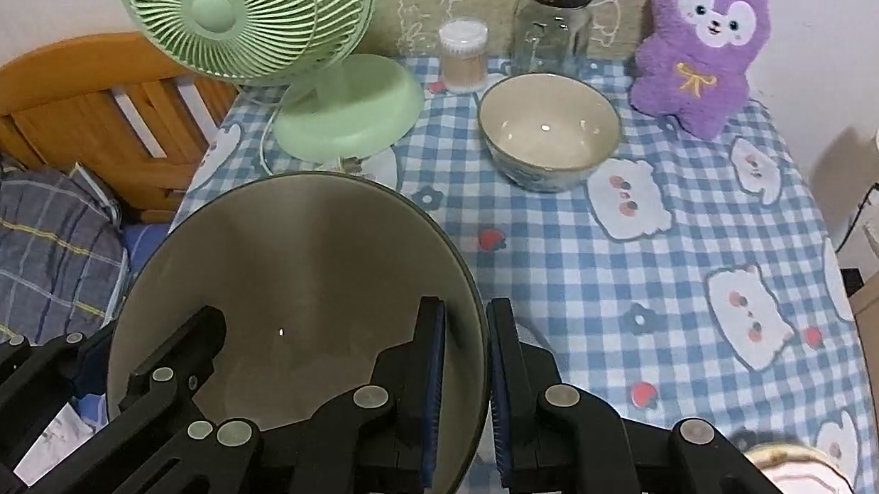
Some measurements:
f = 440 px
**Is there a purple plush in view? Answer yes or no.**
Yes.

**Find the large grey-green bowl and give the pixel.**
(295, 267)

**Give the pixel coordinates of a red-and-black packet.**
I can't see the red-and-black packet here.

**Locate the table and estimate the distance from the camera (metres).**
(678, 281), 0.341 m

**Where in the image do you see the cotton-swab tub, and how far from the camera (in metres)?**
(463, 54), 0.442 m

